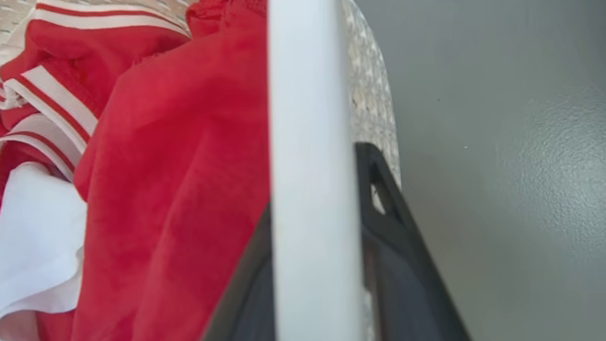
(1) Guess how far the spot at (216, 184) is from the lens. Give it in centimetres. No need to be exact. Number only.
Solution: 14
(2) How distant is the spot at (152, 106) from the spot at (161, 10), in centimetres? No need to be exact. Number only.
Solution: 7
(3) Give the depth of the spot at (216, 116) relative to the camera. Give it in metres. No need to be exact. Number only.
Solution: 0.15
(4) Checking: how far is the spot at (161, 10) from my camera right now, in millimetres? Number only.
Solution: 202
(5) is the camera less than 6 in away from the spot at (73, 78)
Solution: no
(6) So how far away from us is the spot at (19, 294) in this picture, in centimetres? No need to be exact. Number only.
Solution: 20
